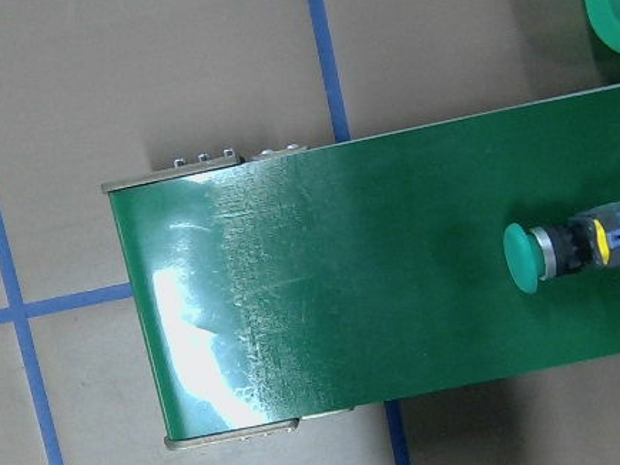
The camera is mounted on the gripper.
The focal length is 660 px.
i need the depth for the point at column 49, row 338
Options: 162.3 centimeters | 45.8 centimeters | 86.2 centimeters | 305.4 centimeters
45.8 centimeters
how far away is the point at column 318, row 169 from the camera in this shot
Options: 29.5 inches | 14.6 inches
14.6 inches
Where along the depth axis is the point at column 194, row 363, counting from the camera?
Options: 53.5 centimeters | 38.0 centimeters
38.0 centimeters
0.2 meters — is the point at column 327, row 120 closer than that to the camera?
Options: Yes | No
No
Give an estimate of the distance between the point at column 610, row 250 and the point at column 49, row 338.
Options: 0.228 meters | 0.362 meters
0.362 meters
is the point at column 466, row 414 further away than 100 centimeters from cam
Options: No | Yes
No
